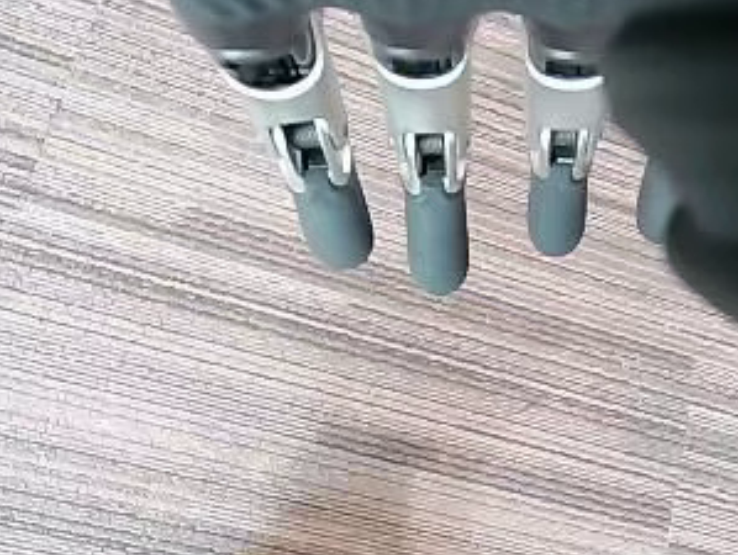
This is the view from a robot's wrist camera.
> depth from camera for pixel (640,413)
~58.4 centimetres
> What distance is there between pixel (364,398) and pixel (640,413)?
~23.0 centimetres
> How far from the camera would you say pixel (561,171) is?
~17.2 centimetres
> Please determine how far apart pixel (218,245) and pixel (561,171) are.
~44.7 centimetres
